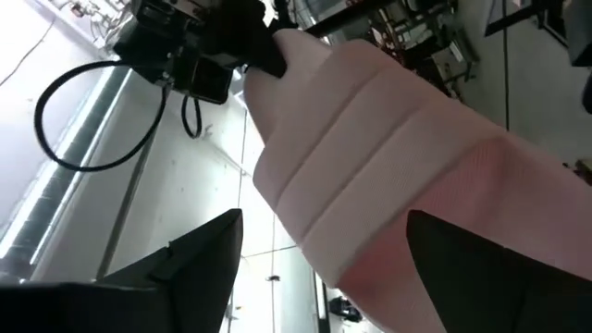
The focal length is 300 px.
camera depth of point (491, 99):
3618 mm
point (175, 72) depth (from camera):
288 mm
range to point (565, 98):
2286 mm
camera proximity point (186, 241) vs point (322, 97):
point (186, 241)
